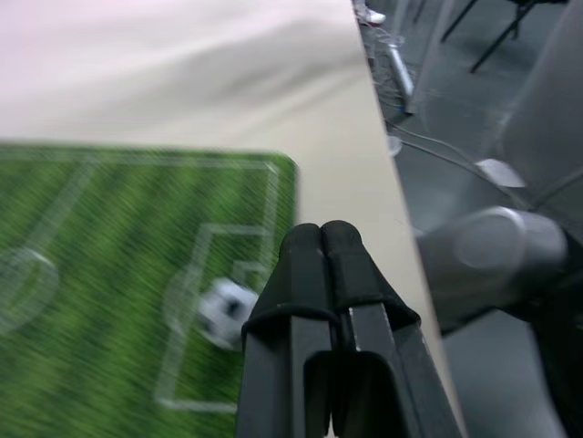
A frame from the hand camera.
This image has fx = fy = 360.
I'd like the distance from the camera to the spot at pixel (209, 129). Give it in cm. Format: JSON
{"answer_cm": 23.4}
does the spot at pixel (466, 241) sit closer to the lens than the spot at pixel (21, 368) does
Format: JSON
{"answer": false}
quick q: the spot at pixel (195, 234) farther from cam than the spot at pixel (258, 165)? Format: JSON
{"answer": false}
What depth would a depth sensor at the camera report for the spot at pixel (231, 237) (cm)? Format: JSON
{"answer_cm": 16.4}
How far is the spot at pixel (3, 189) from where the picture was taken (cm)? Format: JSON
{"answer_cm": 19.7}
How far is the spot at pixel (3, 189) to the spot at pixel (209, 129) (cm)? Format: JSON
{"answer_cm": 12.0}
